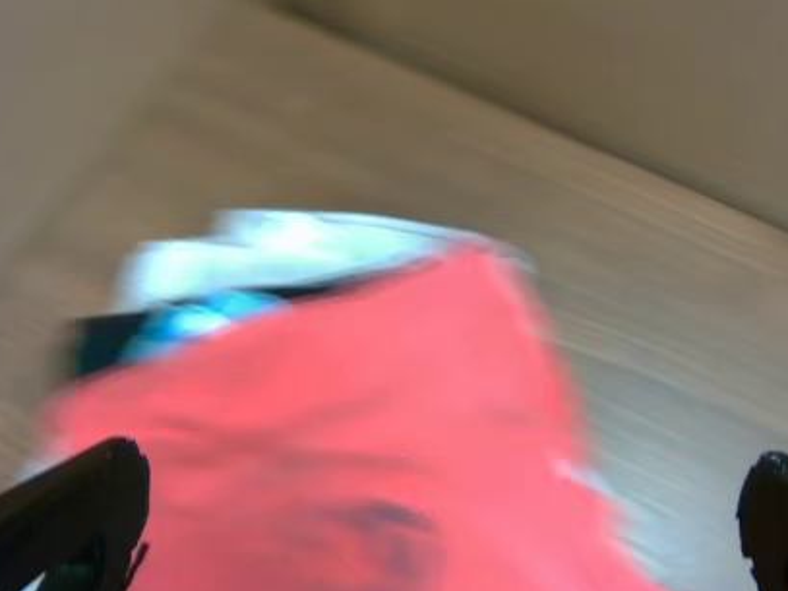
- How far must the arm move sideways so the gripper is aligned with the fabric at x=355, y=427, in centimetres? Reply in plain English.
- Approximately 4.2 centimetres to the left.
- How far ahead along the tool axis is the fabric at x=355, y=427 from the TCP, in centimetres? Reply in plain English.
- That'd be 14.8 centimetres.
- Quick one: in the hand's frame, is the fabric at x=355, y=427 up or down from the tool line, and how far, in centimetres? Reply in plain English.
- Move 12.3 centimetres down.
